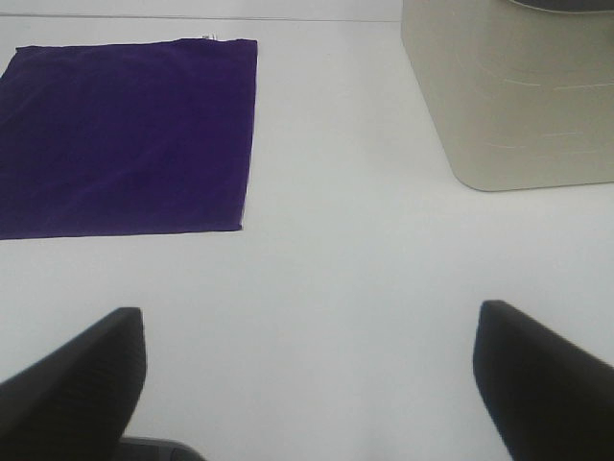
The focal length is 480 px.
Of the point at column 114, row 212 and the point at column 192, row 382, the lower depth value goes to the point at column 192, row 382.
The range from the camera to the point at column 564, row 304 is 38.9 centimetres.
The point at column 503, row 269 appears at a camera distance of 41.0 centimetres.
